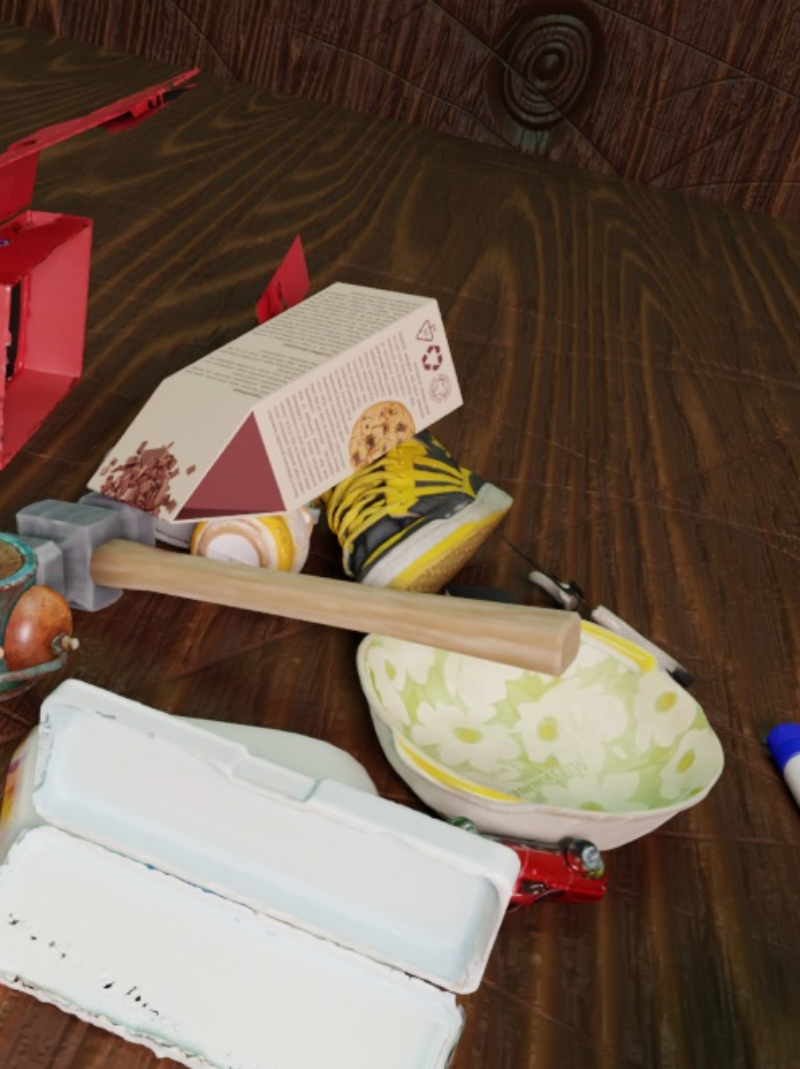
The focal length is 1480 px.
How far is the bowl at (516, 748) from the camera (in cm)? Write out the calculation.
Edge pixels: (382, 748), (712, 727)
True size parallel to the image plane ≈ 17.1 cm
Size in pixels = √((712 - 382)² + (748 - 727)²) = 331 px
Distance from the camera = focal length × true size / size in pixels = 1480 × 17.1 / 331 = 76.5 cm
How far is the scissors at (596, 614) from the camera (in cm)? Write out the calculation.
Edge pixels: (509, 543), (691, 687)
True size parallel to the image plane ≈ 14.3 cm
Size in pixels = √((691 - 509)² + (687 - 543)²) = 232 px
Distance from the camera = focal length × true size / size in pixels = 1480 × 14.3 / 232 = 91.2 cm
